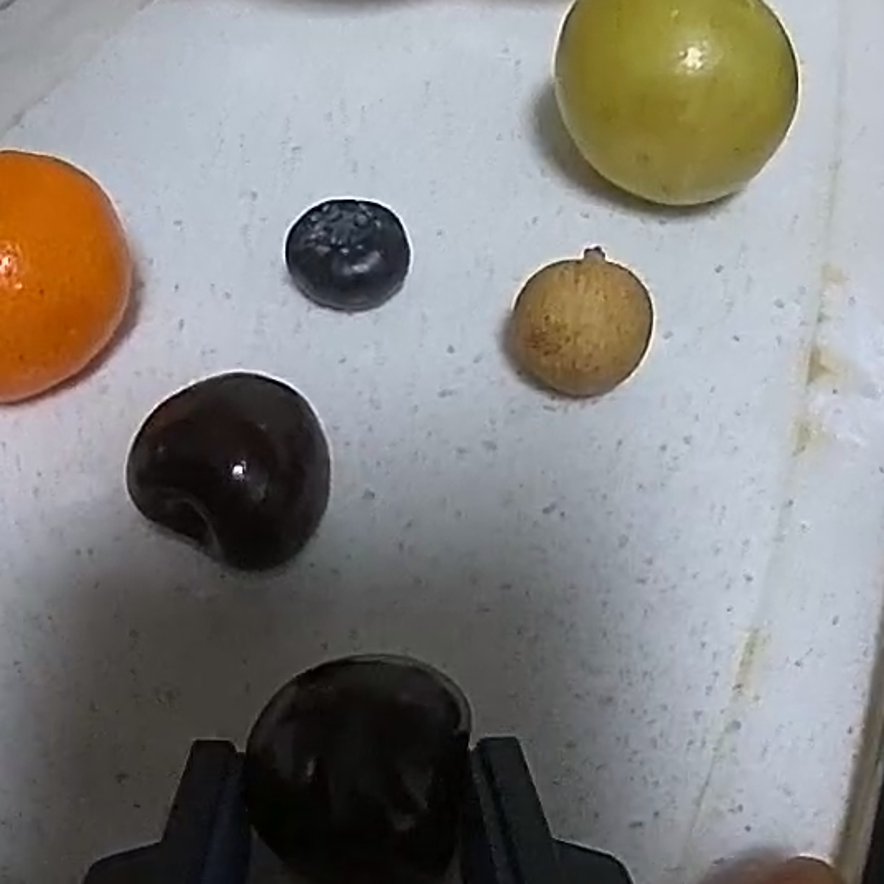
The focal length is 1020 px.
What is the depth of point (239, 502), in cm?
13.8
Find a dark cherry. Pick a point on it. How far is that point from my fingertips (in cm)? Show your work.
Where the fingertips would meet: pixel (361, 772), depth ≈ 12.9 cm
Dark cherry: pixel (360, 800), depth ≈ 10.7 cm
Forward = object depth − fingertip depth = 10.7 − 12.9 = -2.2 cm
Right of the fingertips ≈ 0.0 cm
Down from the fingertips ≈ -0.3 cm
Distance = √(forward² + right² + down²) = √((-2.2)² + 0.0² + (-0.3)²) = 2.2 cm
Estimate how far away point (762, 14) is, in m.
0.163
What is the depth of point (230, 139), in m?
0.215
